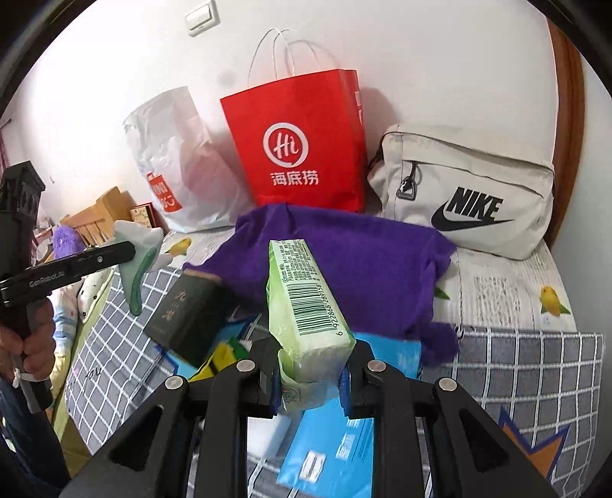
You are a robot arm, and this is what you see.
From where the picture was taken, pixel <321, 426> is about 15.3 centimeters away.
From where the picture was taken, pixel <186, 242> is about 49.7 centimeters away.
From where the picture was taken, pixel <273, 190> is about 45.1 centimeters away.
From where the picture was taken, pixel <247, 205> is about 50.7 centimeters away.
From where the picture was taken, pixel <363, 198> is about 42.6 centimeters away.
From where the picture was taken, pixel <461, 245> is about 33.0 centimeters away.
